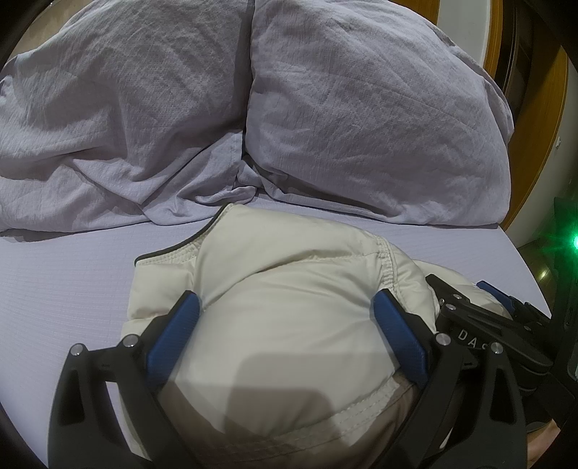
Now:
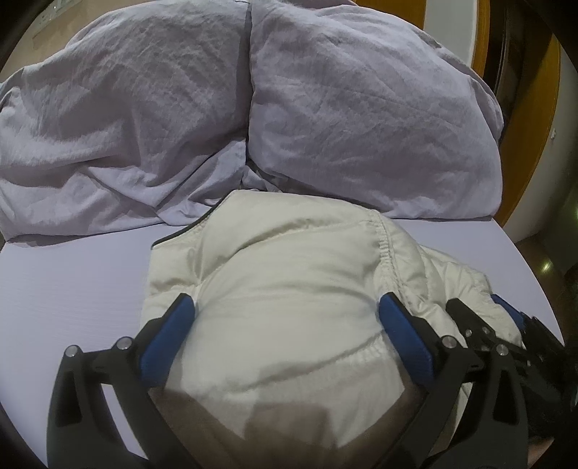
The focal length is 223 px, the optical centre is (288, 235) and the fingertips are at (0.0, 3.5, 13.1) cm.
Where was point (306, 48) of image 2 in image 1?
[314, 33]
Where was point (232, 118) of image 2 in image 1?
[228, 107]
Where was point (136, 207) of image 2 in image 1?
[121, 203]
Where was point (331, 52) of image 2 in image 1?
[341, 39]
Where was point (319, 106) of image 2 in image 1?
[326, 96]
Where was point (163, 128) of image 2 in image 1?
[152, 117]
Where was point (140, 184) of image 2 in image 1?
[125, 179]
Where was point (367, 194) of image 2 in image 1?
[372, 196]
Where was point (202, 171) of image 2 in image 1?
[194, 165]
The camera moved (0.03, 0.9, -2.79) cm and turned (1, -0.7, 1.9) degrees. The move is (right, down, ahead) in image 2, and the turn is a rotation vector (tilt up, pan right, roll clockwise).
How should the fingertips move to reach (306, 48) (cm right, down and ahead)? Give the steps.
Match in image 1: (314, 33)
Lens distortion: too large to triangulate
Estimated depth ≈ 18.9 cm
Right of the camera ≈ 2.2 cm
Down from the camera ≈ -21.6 cm
Offset = (right, down, depth) − fingertips = (2.2, -21.6, 18.9) − (0.0, 3.5, 13.1) = (2.2, -25.1, 5.8) cm
Is that point where the fingertips would close? no
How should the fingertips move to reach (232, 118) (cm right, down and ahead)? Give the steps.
Match in image 1: (228, 107)
Lens distortion: too large to triangulate
Estimated depth ≈ 27.1 cm
Right of the camera ≈ -7.7 cm
Down from the camera ≈ -16.2 cm
Offset = (right, down, depth) − fingertips = (-7.7, -16.2, 27.1) − (0.0, 3.5, 13.1) = (-7.7, -19.7, 14.0) cm
Is that point where the fingertips would close? no
